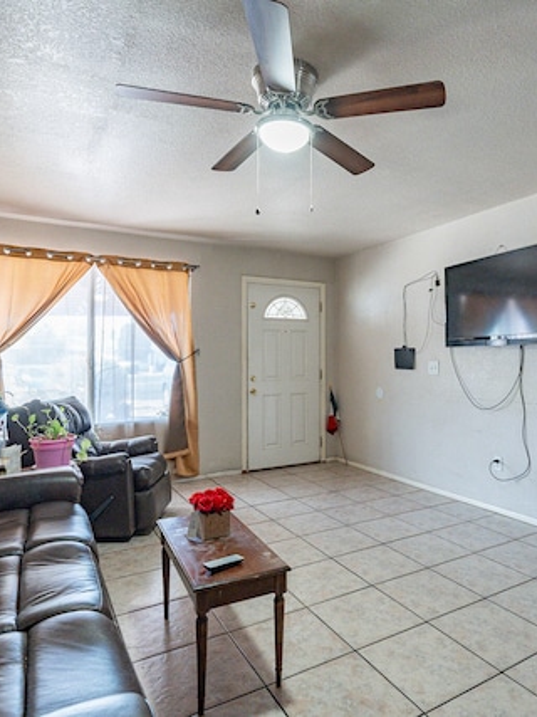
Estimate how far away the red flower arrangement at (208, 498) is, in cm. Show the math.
Opposite edges: (188, 502), (233, 496)
True size: about 20.3 cm
Size in pixels = sqrt((233 - 188)^2 + (502 - 496)^2) = 45 px
Focal length: about 460 px
Distance = focal length * true size / size in pixels = 460 * 20.3 / 45 = 207.5 cm
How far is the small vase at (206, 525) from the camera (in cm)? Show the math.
Opposite edges: (188, 527), (230, 527)
True size: about 19.0 cm
Size in pixels = 230 - 188 = 42 px
Distance = focal length * true size / size in pixels = 460 * 19.0 / 42 = 208.1 cm
